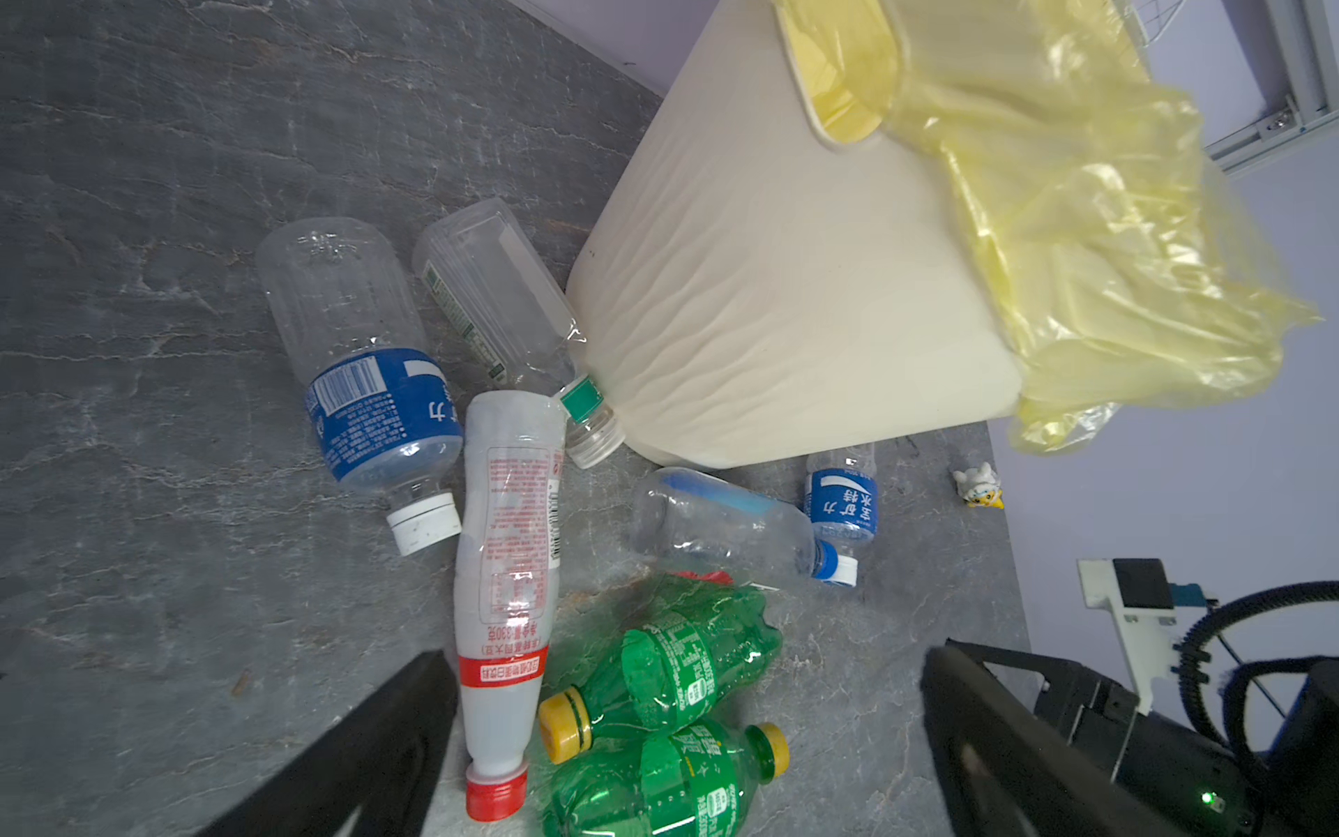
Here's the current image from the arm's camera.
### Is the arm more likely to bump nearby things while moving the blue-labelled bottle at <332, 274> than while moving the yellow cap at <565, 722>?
yes

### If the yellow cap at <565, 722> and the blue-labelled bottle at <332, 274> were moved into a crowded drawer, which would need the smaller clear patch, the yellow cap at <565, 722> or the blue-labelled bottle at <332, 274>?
the yellow cap

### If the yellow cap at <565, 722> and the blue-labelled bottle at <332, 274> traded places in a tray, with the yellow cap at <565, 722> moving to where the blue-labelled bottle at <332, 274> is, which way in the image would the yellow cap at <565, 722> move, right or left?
left

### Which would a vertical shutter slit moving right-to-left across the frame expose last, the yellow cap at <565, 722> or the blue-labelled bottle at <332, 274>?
the blue-labelled bottle

